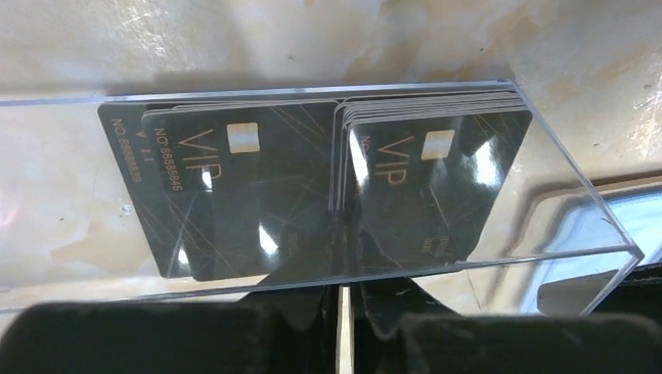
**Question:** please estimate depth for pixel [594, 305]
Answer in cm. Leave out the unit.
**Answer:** 11.5

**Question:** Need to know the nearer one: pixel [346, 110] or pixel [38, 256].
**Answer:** pixel [346, 110]

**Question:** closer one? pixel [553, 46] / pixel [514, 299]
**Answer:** pixel [553, 46]

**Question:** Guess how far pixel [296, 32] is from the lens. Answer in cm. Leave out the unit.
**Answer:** 11.2

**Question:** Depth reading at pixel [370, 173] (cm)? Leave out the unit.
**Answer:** 13.2

